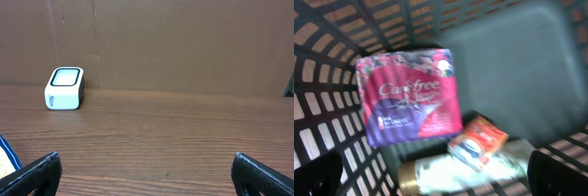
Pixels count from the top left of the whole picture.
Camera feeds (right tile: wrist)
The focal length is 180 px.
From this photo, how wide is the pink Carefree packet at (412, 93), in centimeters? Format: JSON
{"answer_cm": 12.7}
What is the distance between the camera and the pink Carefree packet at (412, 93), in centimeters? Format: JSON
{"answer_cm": 22.8}
